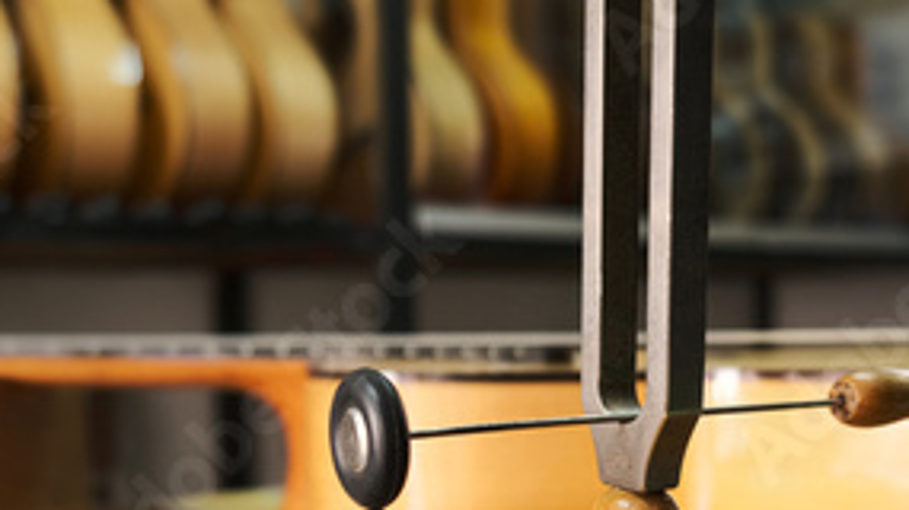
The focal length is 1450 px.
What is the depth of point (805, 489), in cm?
48.2
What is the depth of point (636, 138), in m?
0.34
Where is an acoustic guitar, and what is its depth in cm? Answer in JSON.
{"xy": [556, 470], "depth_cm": 51.1}
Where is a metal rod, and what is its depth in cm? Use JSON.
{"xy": [613, 419], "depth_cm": 33.6}
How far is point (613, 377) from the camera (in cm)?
34.1
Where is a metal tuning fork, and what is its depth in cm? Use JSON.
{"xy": [674, 294], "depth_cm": 32.5}
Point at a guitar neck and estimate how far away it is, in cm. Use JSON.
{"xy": [199, 368], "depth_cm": 63.2}
